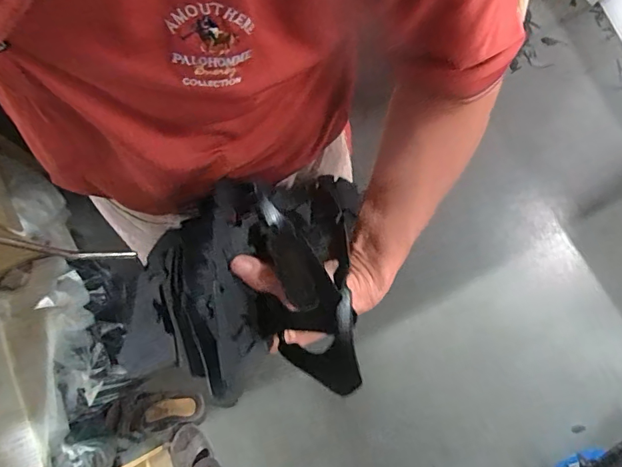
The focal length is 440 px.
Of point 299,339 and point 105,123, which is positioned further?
point 299,339

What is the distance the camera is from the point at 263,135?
1.193 feet

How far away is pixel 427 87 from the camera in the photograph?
1.162ft

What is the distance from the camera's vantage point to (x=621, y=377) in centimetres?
120.5

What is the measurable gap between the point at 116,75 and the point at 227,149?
0.392 ft

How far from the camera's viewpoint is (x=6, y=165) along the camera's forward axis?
1.122m

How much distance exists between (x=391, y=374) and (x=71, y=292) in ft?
2.966

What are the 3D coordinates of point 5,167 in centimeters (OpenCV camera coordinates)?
(-75.3, -16.2, 111.8)

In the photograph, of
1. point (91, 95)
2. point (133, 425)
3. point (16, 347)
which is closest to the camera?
point (91, 95)

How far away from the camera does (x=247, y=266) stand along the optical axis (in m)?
0.353

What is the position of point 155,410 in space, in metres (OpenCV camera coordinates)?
(-0.402, 0.457, 1.153)

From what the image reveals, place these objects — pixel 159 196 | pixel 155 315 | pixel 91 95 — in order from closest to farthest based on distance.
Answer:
pixel 91 95 → pixel 155 315 → pixel 159 196

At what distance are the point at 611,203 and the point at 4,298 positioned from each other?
5.581 feet

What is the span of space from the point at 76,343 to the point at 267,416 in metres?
0.509

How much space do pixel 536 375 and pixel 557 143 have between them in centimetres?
73.2

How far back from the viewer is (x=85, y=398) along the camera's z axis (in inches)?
41.94

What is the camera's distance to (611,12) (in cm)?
148.4

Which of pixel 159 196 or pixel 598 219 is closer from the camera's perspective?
pixel 159 196

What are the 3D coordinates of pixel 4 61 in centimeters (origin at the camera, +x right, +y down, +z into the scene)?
(-15.8, -8.9, 23.4)

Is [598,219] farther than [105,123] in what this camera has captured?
Yes

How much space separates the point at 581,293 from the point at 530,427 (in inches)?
16.88

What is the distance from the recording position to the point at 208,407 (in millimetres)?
1198

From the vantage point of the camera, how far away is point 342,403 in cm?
126.0
